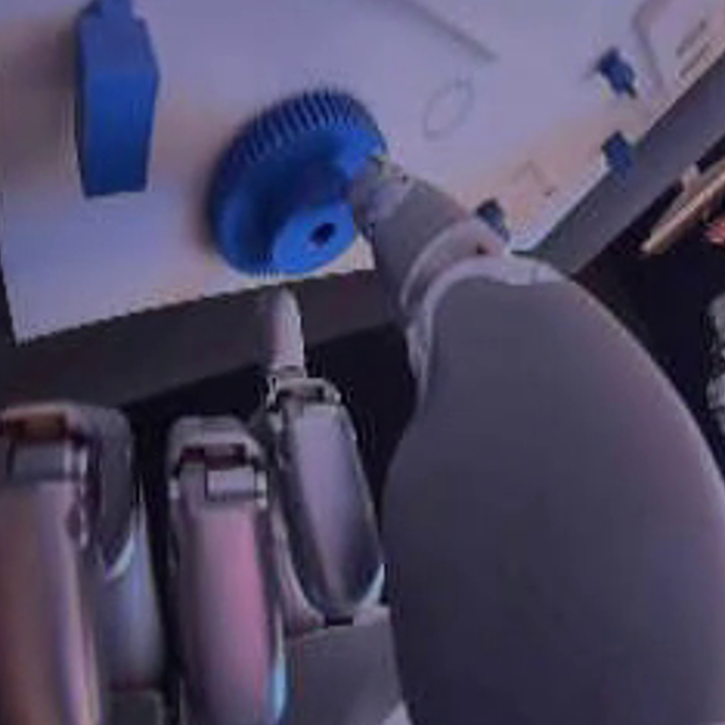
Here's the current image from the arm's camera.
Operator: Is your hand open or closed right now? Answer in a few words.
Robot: Open, at least partly.
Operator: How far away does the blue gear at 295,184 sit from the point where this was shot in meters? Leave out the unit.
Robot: 0.114
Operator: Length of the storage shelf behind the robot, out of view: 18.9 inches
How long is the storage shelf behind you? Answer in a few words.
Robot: 18.9 inches
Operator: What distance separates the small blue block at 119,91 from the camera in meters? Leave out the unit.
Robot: 0.053
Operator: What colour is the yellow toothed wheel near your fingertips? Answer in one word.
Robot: Blue
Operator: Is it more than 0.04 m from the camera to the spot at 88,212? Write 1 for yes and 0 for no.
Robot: 1
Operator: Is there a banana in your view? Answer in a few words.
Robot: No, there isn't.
